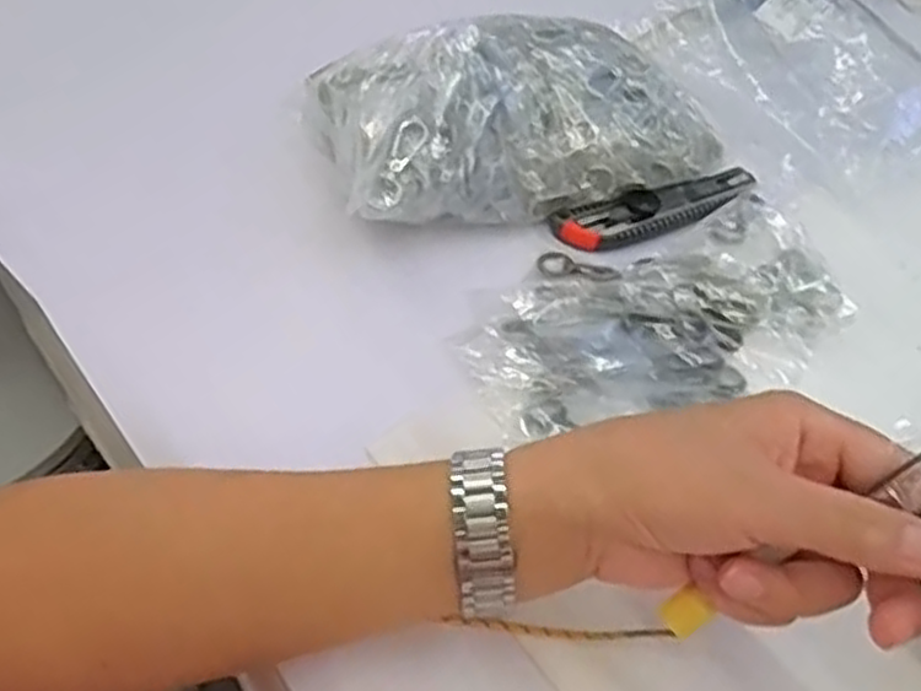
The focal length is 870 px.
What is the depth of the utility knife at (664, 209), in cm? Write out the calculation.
Edge pixels: (557, 239), (755, 178)
True size parallel to the image plane ≈ 13.3 cm
Size in pixels = √((755 − 557)² + (239 − 178)²) = 207 px
Distance = focal length × true size ÷ size in pixels = 870 × 13.3 ÷ 207 = 55.9 cm
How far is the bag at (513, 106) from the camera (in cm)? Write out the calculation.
Edge pixels: (347, 208), (698, 106)
True size parallel to the image plane ≈ 23.0 cm
Size in pixels = √((698 − 347)² + (208 − 106)²) = 366 px
Distance = focal length × true size ÷ size in pixels = 870 × 23.0 ÷ 366 = 54.7 cm
